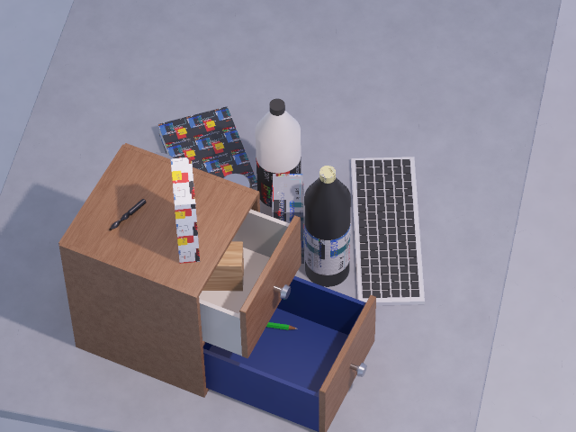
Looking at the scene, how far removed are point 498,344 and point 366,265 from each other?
3.399 feet

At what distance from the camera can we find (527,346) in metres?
5.220

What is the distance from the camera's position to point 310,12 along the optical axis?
469.7 centimetres

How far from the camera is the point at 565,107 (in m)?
5.664

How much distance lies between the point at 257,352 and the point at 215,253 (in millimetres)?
328

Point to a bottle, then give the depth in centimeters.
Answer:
(327,229), 411.3 centimeters

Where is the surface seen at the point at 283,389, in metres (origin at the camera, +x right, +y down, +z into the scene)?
(-0.007, 0.318, 3.991)

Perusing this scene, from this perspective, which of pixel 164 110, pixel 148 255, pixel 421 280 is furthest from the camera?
pixel 164 110

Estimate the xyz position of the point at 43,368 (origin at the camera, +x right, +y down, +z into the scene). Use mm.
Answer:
(-467, 292, 4158)

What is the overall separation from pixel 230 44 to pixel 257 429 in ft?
3.147

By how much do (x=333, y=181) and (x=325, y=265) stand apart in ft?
0.737

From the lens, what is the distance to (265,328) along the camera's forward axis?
4.193 meters

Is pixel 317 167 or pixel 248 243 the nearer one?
pixel 248 243

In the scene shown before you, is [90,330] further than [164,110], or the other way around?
[164,110]

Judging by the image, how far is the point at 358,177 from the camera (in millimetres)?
4403

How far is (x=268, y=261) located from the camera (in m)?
3.907

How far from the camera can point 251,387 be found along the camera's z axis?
13.250ft

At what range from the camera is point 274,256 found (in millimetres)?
3912
